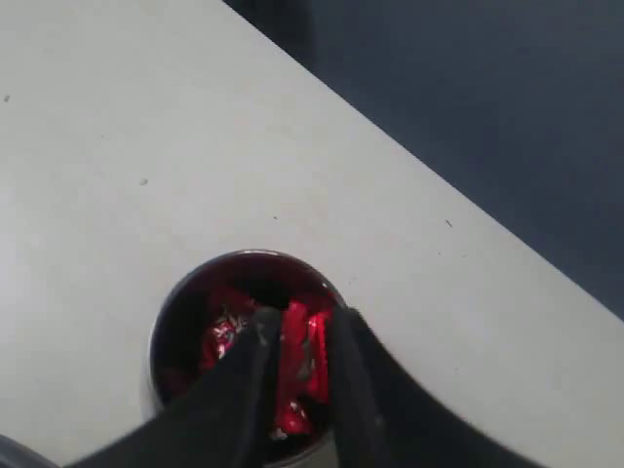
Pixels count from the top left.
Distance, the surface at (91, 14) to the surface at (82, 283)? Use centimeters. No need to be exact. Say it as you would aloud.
Eighteen centimetres

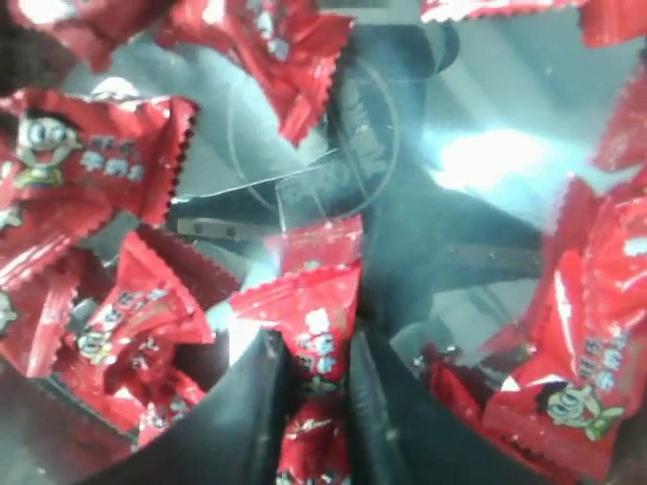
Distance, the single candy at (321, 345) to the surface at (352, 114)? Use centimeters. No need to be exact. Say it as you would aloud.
Five centimetres

